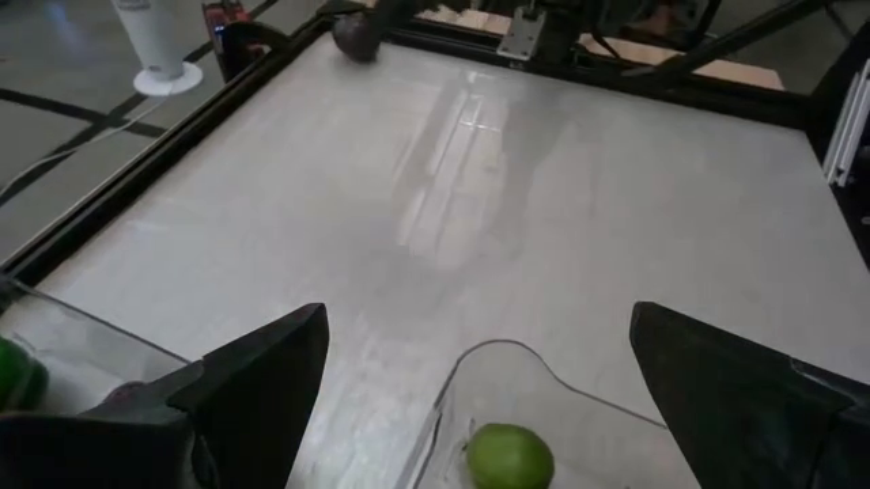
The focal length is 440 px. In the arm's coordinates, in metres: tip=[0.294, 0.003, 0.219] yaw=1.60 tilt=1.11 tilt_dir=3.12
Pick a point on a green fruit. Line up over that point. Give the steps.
Green fruit: at (510, 455)
Where the gripper would land: below the picture
Gap right in the picture: about 0.048 m
Gap up in the picture: about 0.025 m
Picture right, in the arm's axes = (cos(yaw), sin(yaw)) = (cos(1.60), sin(1.60)) = (-0.029, 1.000)
Picture up, in the arm's axes = (-sin(yaw), cos(yaw)) = (-1.000, -0.029)
Move = gap right * picture right + gap up * picture up = 0.048 * (-0.029, 1.000) + 0.025 * (-1.000, -0.029) = (-0.026, 0.047) m
Goal = tip + move = (0.294, 0.003) + (-0.026, 0.047) = (0.268, 0.050) m
Distance to move = sqrt((-0.026)^2 + 0.047^2) = 0.054 m
Already lined up (within 0.02 m)? 0.054 >= 0.02, so no
